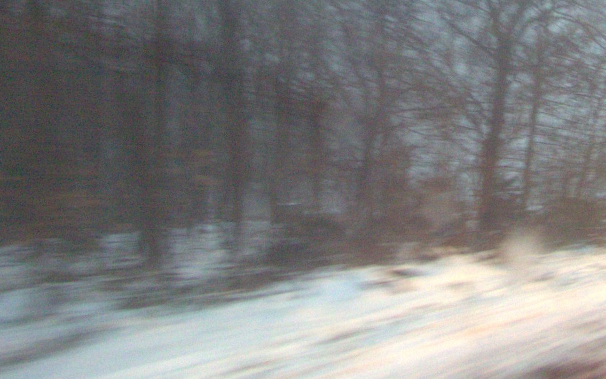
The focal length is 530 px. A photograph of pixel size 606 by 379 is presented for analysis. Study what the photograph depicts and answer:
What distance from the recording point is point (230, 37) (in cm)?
741

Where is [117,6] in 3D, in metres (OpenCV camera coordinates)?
(-1.16, -1.12, 3.51)

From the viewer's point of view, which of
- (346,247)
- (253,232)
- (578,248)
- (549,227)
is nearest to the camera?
(346,247)

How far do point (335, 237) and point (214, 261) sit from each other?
6.66 metres

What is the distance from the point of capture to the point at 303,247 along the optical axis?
7202mm

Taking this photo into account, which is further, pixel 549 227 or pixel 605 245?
pixel 549 227

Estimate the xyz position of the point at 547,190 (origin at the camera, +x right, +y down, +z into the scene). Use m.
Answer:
(5.04, 0.03, 10.38)

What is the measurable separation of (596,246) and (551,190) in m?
2.83

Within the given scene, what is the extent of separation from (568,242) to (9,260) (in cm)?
1434

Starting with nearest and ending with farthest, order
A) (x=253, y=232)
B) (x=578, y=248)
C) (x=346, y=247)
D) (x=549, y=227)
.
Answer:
(x=346, y=247), (x=253, y=232), (x=578, y=248), (x=549, y=227)

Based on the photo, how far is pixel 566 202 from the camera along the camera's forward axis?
36.1 ft

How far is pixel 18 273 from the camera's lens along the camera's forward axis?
13124 millimetres

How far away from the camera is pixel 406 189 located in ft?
25.9

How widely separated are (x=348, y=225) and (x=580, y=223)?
6.26 m

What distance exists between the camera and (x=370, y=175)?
889 cm

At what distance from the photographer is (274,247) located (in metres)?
7.29

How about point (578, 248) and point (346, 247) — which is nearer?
point (346, 247)

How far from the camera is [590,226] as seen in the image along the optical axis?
34.2 ft

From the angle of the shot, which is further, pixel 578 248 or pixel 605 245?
pixel 578 248

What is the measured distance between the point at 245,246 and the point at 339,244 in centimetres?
154

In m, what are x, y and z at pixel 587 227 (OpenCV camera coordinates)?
(5.96, 0.79, 10.49)

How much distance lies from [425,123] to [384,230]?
162 cm

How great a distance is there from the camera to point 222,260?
12.9m
